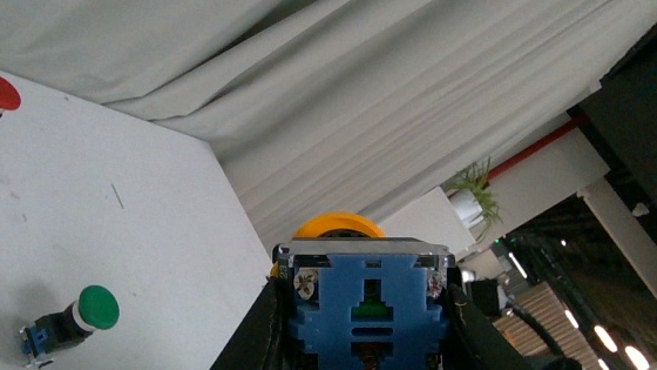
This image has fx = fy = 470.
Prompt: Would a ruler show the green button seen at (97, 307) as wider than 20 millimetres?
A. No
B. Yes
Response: B

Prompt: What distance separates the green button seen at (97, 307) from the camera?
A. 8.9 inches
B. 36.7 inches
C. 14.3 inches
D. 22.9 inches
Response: C

